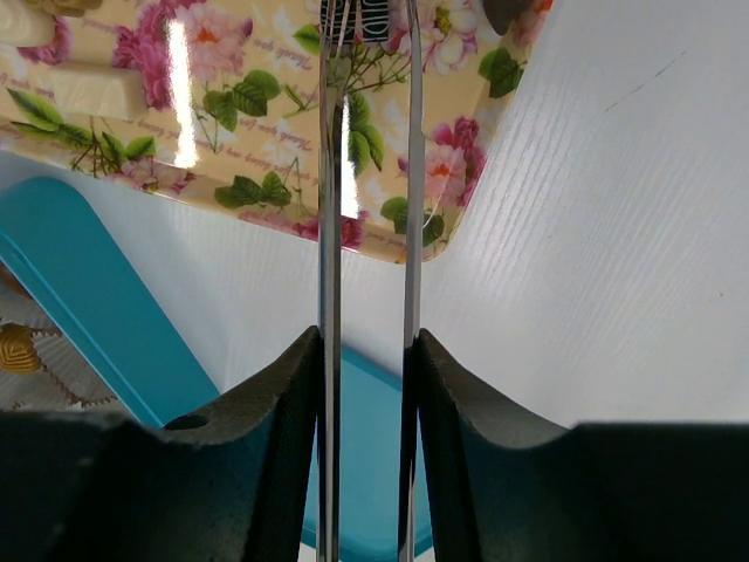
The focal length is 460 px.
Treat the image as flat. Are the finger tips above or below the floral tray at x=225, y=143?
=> below
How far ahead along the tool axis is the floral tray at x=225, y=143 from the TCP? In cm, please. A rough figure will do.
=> approx. 11 centimetres
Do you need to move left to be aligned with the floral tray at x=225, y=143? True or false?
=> true
